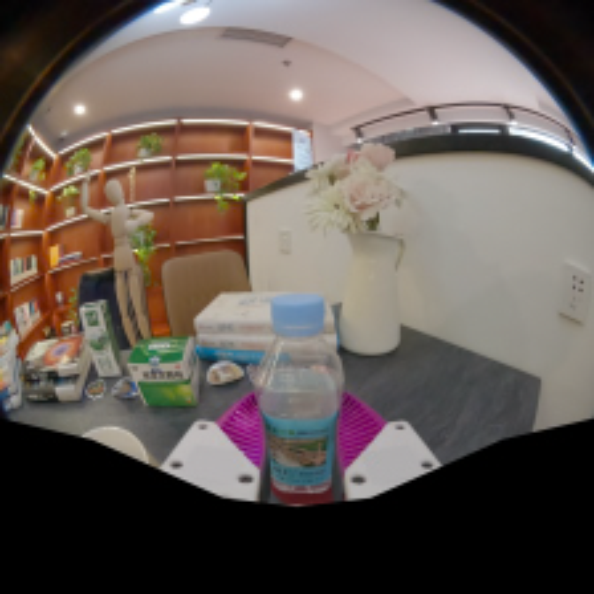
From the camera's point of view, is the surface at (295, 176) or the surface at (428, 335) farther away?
The surface at (295, 176).

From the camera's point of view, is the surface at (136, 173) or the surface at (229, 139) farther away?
The surface at (229, 139).

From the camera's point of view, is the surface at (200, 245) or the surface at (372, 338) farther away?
The surface at (200, 245).

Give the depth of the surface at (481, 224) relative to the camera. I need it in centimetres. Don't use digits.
Thirty-one centimetres.

